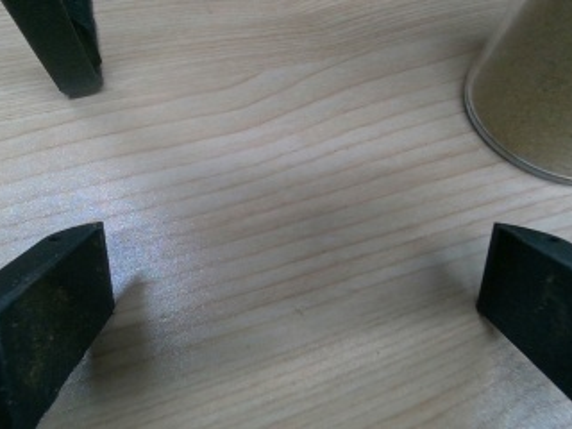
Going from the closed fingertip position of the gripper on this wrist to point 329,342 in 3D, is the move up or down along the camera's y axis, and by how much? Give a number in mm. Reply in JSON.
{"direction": "down", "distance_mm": 37}

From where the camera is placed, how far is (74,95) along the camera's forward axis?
168mm

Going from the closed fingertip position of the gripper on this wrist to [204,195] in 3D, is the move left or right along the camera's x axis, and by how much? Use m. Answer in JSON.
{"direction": "left", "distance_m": 0.034}

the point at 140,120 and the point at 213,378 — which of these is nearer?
the point at 213,378

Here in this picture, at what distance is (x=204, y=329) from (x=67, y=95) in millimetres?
123

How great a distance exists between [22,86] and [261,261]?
0.14 metres

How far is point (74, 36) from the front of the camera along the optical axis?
0.15 meters

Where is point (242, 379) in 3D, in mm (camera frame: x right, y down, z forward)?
(-14, 53, 124)

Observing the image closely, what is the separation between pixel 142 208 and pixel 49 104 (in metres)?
0.07

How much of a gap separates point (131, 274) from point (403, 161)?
13.1cm

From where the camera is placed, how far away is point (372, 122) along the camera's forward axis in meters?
0.20

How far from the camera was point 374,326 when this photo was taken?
0.14 m

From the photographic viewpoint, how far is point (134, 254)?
5.48 inches

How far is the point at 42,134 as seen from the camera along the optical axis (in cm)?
15.8

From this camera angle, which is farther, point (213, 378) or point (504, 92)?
point (504, 92)

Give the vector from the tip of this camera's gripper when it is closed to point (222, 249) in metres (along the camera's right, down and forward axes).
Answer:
(-0.025, 0.006, 0.032)

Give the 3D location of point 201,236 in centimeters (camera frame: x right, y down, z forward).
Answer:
(-3.3, 0.9, 14.7)

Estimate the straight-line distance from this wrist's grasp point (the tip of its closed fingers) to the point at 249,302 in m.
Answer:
0.04

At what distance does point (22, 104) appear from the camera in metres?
0.17

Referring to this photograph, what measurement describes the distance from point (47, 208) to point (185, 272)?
60mm

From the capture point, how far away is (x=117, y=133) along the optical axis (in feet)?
0.54

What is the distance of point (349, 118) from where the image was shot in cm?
19.6

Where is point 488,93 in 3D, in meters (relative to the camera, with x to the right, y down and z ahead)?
(0.093, -0.056, 0.187)

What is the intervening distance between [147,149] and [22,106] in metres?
0.06
